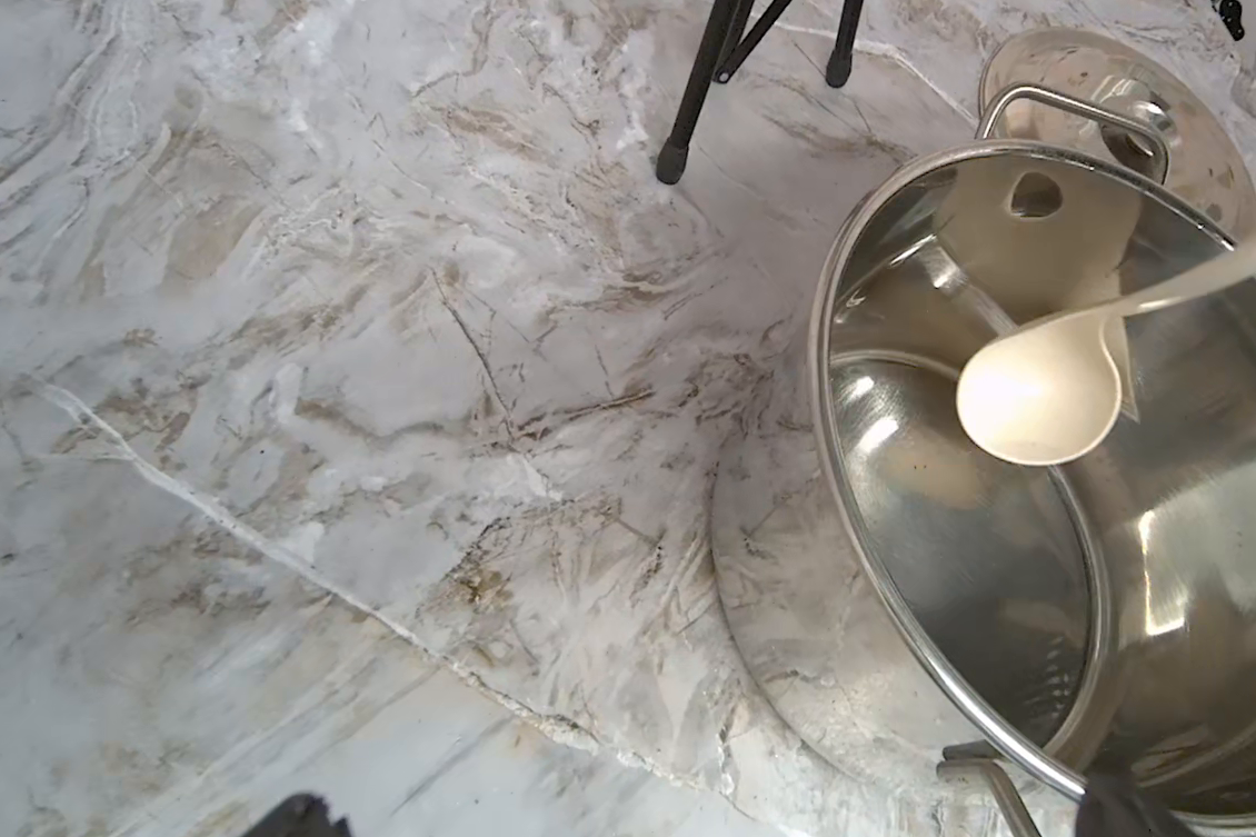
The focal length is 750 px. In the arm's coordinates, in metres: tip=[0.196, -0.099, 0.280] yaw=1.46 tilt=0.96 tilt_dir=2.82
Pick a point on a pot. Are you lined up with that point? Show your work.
Pot: pixel (983, 618)
Going straight down, the gripper lands at: (544, 808)
Gap right in the picture ≈ 0.235 m
Gap up in the picture ≈ 0.087 m
Picture right, in the arm's axes = (cos(yaw), sin(yaw)) = (cos(1.46), sin(1.46)) = (0.111, 0.994)
Picture up, in the arm's axes = (-sin(yaw), cos(yaw)) = (-0.994, 0.111)
Move = gap right × picture right + gap up × picture up = 0.235 × (0.111, 0.994) + 0.087 × (-0.994, 0.111) = (-0.060, 0.243) m
New position = tip + move = (0.196, -0.099) + (-0.060, 0.243) = (0.136, 0.144) m
Length of the move = √((-0.060)² + 0.243²) = 0.250 m
Lined up (within 0.02 m)? 0.250 ≥ 0.02, so no
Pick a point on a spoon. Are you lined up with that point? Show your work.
Spoon: pixel (1042, 378)
Going straight down, the gripper lands at: (544, 808)
Gap right in the picture ≈ 0.206 m
Gap up in the picture ≈ 0.169 m
Picture right, in the arm's axes = (cos(yaw), sin(yaw)) = (cos(1.46), sin(1.46)) = (0.111, 0.994)
Picture up, in the arm's axes = (-sin(yaw), cos(yaw)) = (-0.994, 0.111)
Move = gap right × picture right + gap up × picture up = 0.206 × (0.111, 0.994) + 0.169 × (-0.994, 0.111) = (-0.145, 0.224) m
New position = tip + move = (0.196, -0.099) + (-0.145, 0.224) = (0.051, 0.125) m
Length of the move = √((-0.145)² + 0.224²) = 0.267 m
Lined up (within 0.02 m)? 0.267 ≥ 0.02, so no
